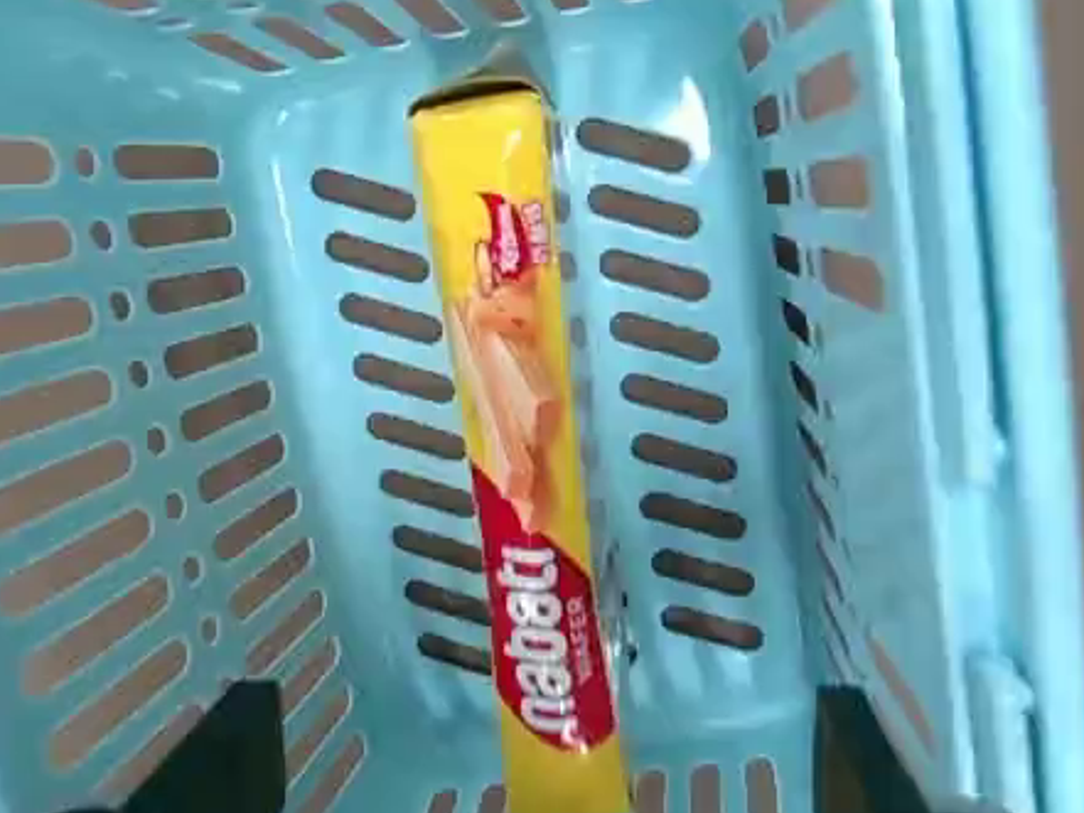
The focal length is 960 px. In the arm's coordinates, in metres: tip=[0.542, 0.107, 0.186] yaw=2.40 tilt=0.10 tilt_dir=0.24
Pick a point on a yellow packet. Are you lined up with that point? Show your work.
Yellow packet: at (524, 553)
Where the gripper would land: (597, 514)
Offset right in the image ≈ -0.018 m
Offset up in the image ≈ -0.008 m
Image right, in the arm's axes = (cos(yaw), sin(yaw)) = (cos(2.40), sin(2.40)) = (-0.737, 0.675)
Image up, in the arm's axes = (-sin(yaw), cos(yaw)) = (-0.675, -0.737)
Move = offset right · image right + offset up · image up = -0.018 · (-0.737, 0.675) + (-0.008) · (-0.675, -0.737) = (0.019, -0.006) m
Target = tip + move = (0.542, 0.107) + (0.019, -0.006) = (0.561, 0.101) m
Distance to move = √(0.019² + (-0.006)²) = 0.01992 m
Lined up (within 0.02 m)? 0.01992 < 0.02, so yes
